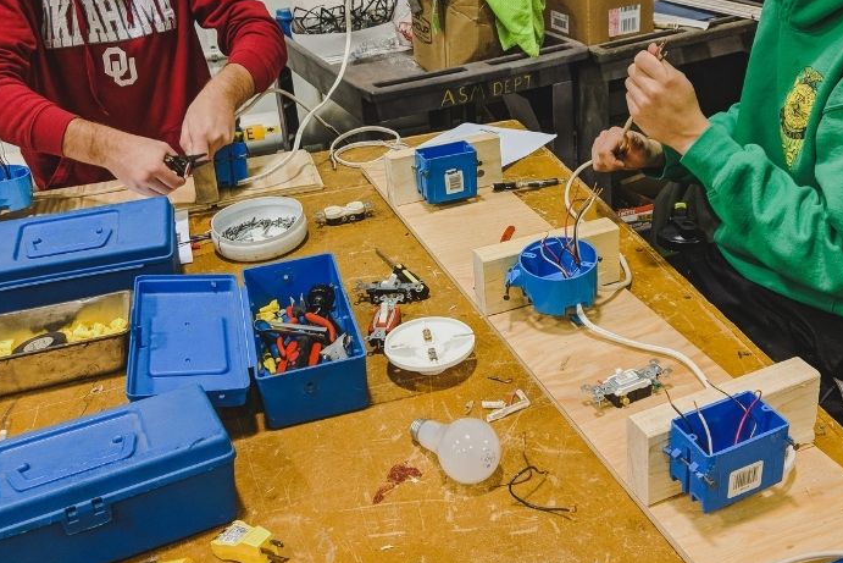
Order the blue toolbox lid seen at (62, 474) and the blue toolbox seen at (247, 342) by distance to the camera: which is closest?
The blue toolbox lid
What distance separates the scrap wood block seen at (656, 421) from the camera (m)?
About 1.29 m
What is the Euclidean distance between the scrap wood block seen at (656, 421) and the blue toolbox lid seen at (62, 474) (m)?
About 0.60 m
